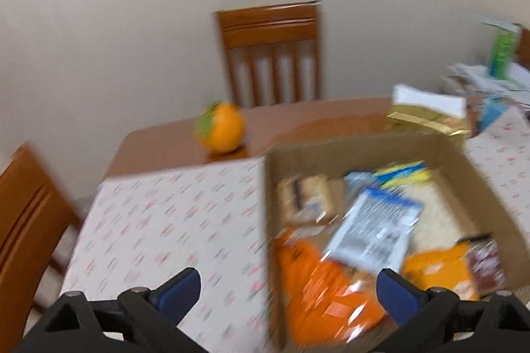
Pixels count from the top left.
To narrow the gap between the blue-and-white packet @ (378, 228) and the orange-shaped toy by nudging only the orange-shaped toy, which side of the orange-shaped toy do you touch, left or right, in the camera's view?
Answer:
left
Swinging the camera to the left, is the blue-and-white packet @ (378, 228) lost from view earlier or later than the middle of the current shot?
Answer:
earlier
